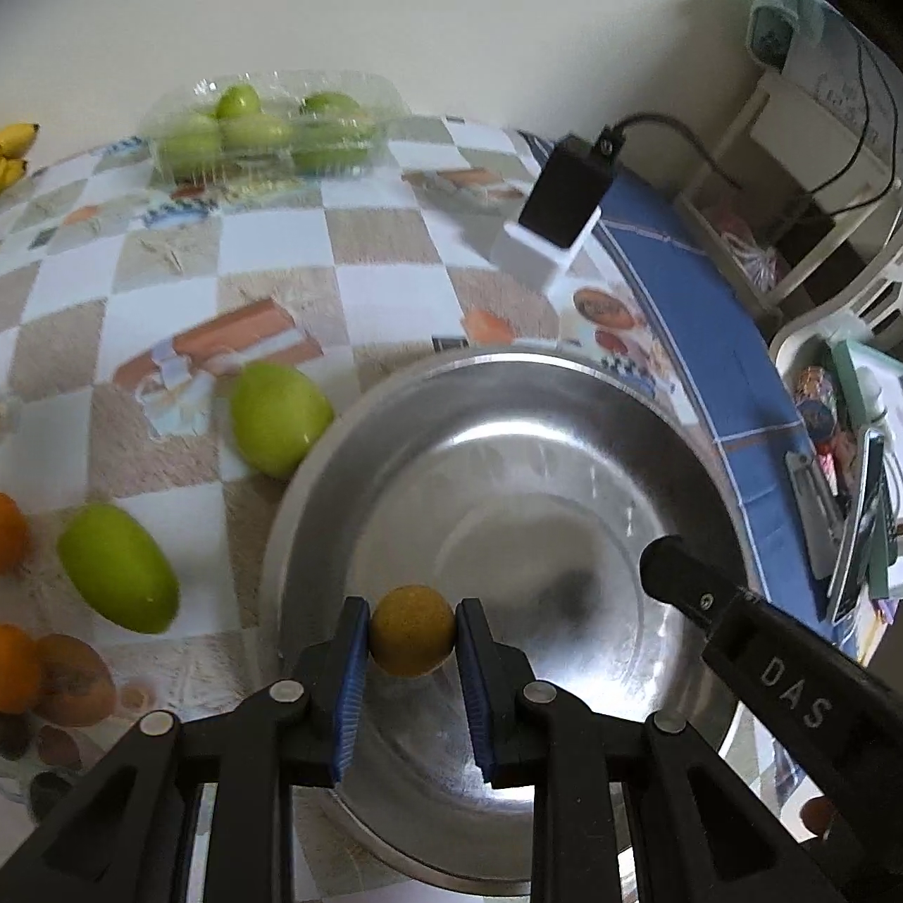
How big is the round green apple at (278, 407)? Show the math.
Actual size ≈ 3.8 cm
Opposite edges: (242, 456), (303, 375)
Size in the image = sqrt((303 - 242)^2 + (456 - 375)^2) = 101 px
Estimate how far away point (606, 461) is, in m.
0.207
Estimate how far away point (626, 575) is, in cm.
19.3
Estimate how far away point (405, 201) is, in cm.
25.0
